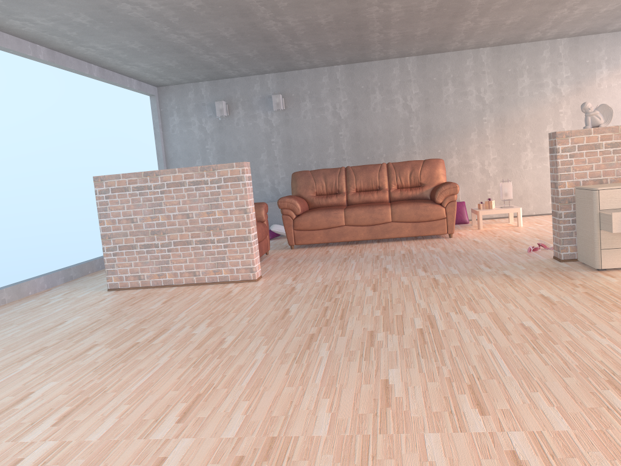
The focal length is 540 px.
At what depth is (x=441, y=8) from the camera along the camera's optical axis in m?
5.54

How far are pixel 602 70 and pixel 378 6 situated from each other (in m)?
4.09

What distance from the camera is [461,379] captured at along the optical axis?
2.22 metres

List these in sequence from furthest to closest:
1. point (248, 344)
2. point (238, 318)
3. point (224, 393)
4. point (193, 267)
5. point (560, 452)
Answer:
point (193, 267), point (238, 318), point (248, 344), point (224, 393), point (560, 452)

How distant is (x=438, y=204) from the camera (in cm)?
639

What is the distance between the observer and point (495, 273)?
4.20 meters

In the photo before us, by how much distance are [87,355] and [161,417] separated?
1.14 metres

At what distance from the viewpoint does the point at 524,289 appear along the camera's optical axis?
362 cm

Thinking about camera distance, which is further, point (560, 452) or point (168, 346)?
point (168, 346)

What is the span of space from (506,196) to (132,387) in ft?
18.9

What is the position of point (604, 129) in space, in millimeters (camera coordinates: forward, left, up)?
(4236, -2314, 814)

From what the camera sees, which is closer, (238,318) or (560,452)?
(560,452)

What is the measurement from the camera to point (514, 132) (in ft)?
25.5

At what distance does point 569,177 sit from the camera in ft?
14.1

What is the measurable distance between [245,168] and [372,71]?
13.2ft

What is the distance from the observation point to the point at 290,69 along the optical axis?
7978 mm

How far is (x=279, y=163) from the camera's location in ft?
27.2

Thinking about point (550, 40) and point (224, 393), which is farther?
point (550, 40)

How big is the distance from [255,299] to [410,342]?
161 cm

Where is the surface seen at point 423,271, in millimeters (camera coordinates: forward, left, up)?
(4531, -953, -324)

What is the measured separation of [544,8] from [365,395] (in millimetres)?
5416

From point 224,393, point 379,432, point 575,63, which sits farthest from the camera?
point 575,63

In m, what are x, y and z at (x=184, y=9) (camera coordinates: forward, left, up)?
(4.84, 1.13, 2.01)
